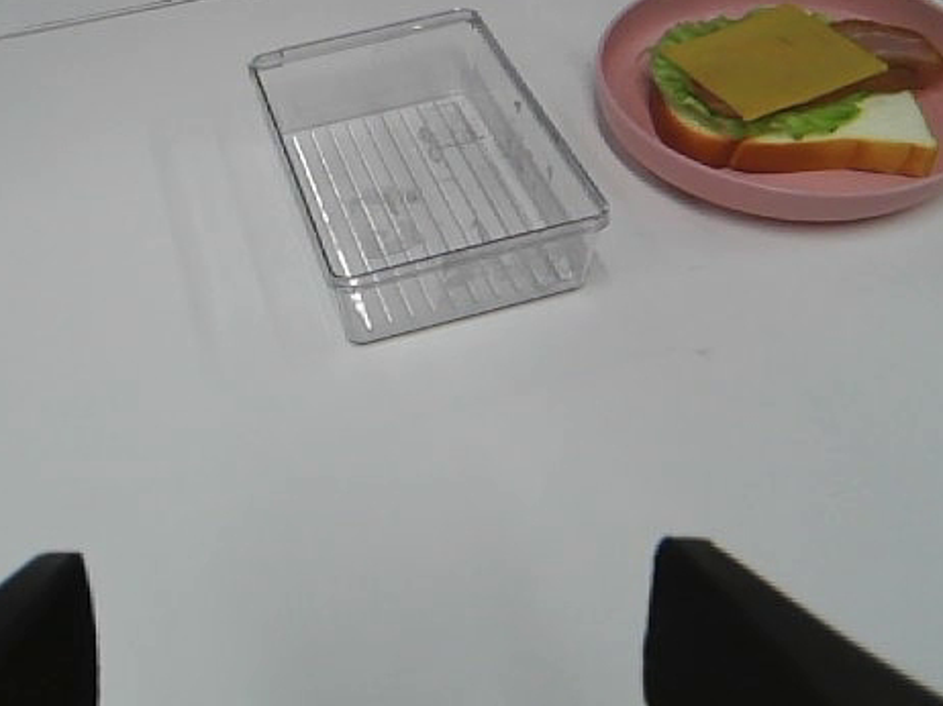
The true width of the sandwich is 13.5 centimeters.
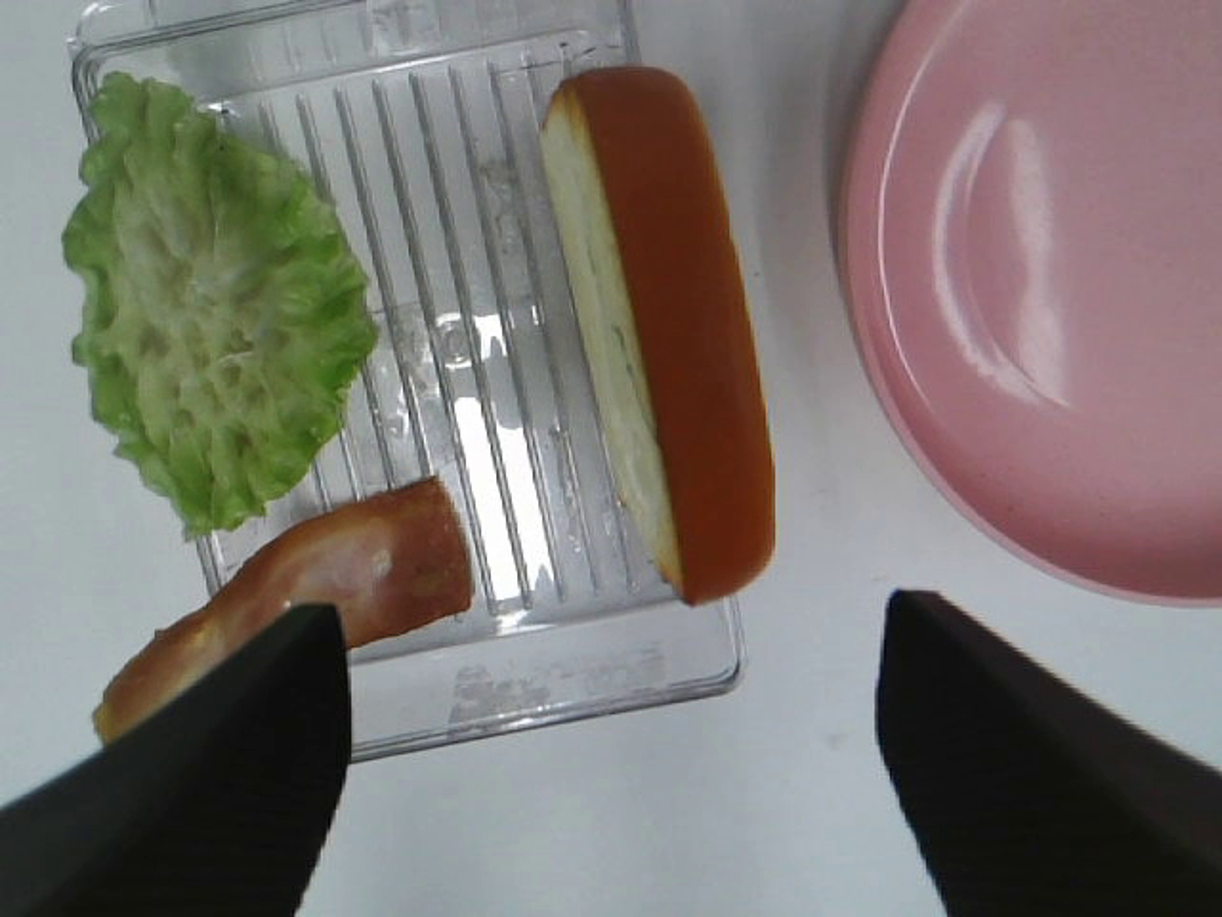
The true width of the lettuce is 9.8 centimeters.
